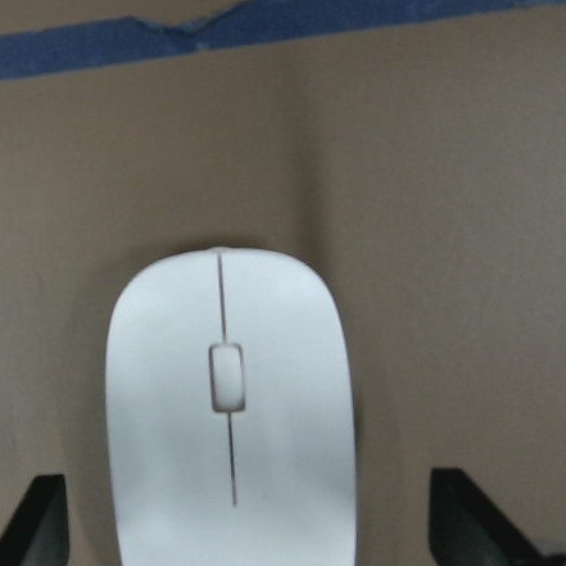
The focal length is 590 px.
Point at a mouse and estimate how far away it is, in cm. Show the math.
Position in the image: (230, 416)
Edges: (107, 415), (352, 411)
Size in the image = sqrt((352 - 107)^2 + (415 - 411)^2) = 245 px
True size: about 5.6 cm
Depth = focal length * true size / size in the image = 590 * 5.6 / 245 = 13.5 cm
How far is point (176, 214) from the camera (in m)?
0.146
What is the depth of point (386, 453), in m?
0.160
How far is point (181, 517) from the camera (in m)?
0.140
